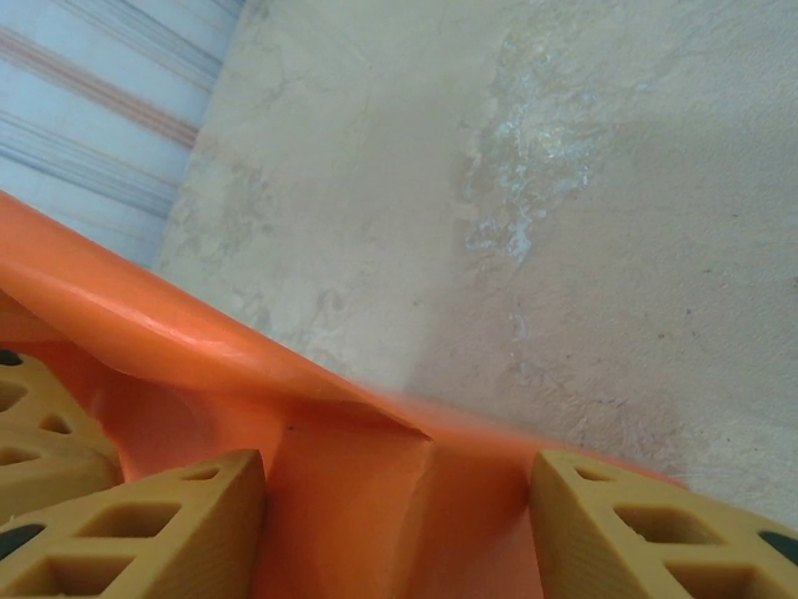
What lateral offset separates the paper located at (362, 499) from the gripper's fingertips? In m, please.

Left 0.006 meters

